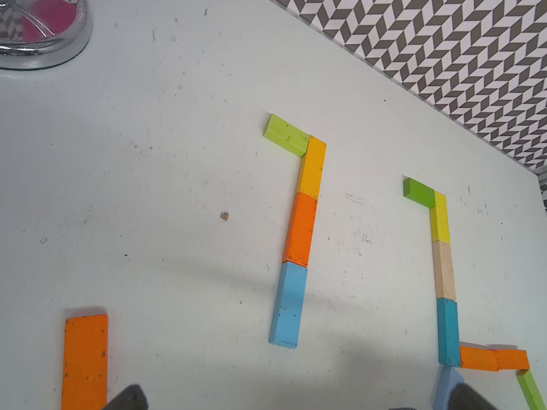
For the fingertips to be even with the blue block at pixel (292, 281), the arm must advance 218 mm.
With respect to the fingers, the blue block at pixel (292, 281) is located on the right.
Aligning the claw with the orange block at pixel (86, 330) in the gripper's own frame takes 160 mm left and 102 mm down.
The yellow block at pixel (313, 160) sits 353 mm from the gripper's fingertips.
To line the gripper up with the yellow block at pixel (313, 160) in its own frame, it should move 46 mm right and 37 mm down.
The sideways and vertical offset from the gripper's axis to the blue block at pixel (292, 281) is 13 mm right and 131 mm down.
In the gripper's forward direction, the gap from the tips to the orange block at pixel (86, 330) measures 122 mm.
